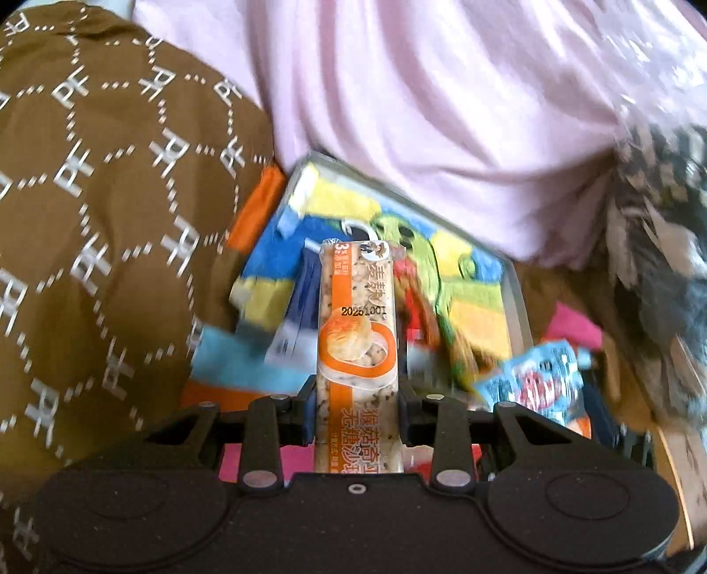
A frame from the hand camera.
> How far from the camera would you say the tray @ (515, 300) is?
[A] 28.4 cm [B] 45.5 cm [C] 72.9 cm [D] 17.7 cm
B
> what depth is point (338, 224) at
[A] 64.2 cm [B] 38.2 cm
B
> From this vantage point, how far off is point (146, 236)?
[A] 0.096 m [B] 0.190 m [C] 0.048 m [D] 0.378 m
B
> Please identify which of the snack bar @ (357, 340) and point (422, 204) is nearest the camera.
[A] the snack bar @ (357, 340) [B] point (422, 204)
A
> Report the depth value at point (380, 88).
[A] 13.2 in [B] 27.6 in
A
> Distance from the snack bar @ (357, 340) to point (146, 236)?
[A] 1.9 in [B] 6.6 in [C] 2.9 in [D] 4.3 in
B
